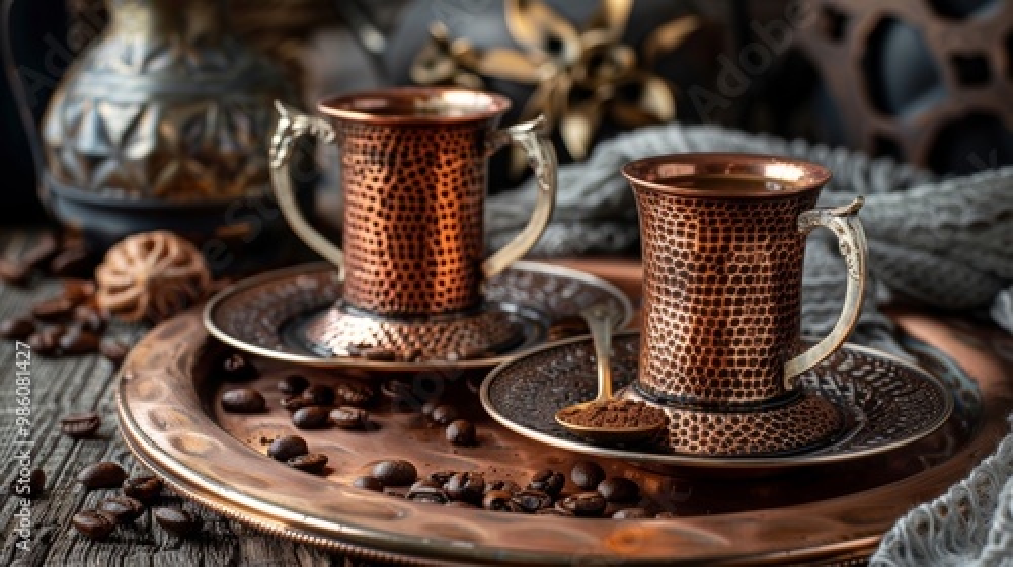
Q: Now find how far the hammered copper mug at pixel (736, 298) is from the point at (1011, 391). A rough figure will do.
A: approximately 10 cm
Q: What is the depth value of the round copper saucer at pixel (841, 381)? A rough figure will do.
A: approximately 62 cm
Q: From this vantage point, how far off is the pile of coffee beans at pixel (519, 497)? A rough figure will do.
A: approximately 57 cm
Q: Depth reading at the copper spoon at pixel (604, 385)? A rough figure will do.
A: approximately 61 cm
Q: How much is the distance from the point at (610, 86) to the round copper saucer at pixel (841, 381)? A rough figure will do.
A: approximately 24 cm
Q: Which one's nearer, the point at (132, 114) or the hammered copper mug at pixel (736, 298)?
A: the hammered copper mug at pixel (736, 298)
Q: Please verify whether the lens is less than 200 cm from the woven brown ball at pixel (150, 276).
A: yes
